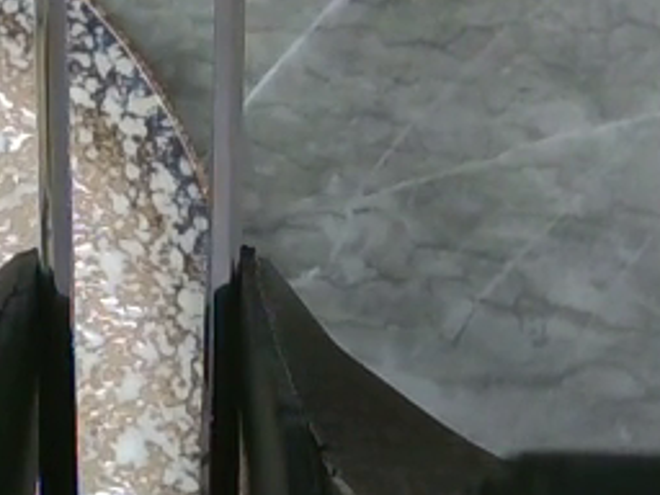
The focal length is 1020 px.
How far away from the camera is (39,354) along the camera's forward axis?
0.10m

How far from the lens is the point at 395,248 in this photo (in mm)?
254

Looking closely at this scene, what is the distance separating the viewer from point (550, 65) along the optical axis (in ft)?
0.82

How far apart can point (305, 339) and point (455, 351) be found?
0.506 feet

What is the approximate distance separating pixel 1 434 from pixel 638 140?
0.20 meters

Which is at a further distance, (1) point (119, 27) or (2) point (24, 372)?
(1) point (119, 27)

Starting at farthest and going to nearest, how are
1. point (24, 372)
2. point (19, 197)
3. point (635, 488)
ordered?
1. point (19, 197)
2. point (24, 372)
3. point (635, 488)

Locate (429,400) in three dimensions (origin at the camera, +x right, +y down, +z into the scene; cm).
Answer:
(2.4, 3.7, 26.2)

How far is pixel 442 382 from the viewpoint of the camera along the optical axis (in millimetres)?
262

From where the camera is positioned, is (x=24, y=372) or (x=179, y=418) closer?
(x=24, y=372)

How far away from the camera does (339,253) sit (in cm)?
25.2

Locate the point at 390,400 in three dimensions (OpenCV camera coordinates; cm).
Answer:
(0.5, 1.3, 9.4)

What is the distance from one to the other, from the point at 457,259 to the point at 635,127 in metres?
0.05

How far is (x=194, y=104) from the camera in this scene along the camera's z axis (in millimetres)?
241

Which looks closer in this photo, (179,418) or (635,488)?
(635,488)

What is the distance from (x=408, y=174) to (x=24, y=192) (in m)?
0.09

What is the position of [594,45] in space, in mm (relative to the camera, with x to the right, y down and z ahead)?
(63, -49, 251)

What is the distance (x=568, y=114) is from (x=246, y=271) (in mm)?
140

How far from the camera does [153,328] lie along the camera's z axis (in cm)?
23.8

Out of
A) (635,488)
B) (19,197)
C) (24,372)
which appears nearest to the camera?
(635,488)

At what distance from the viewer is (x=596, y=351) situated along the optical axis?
265 mm

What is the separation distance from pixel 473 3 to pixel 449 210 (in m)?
0.05

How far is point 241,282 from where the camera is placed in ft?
0.43
